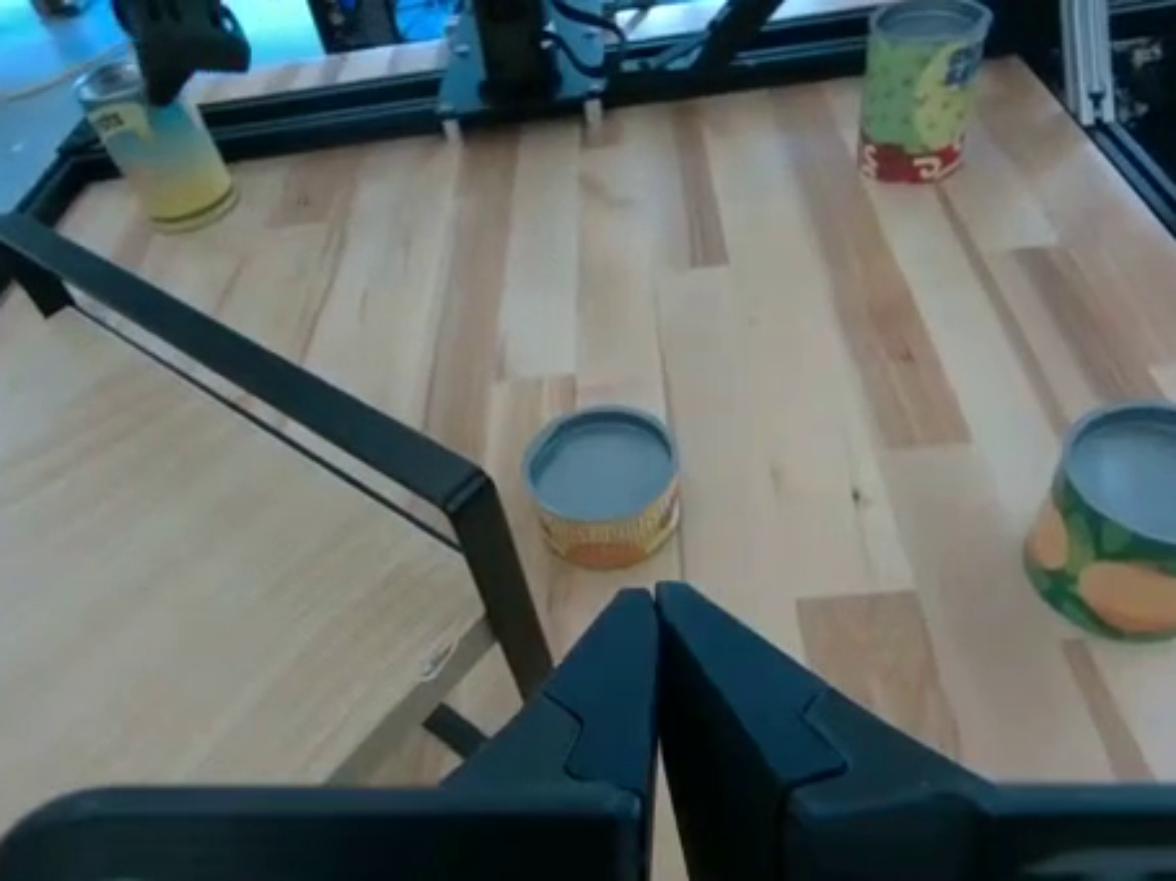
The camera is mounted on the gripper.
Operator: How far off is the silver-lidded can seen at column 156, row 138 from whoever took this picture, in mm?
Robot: Approximately 541 millimetres.
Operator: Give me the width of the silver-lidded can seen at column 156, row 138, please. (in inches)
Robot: Approximately 2.5 inches.
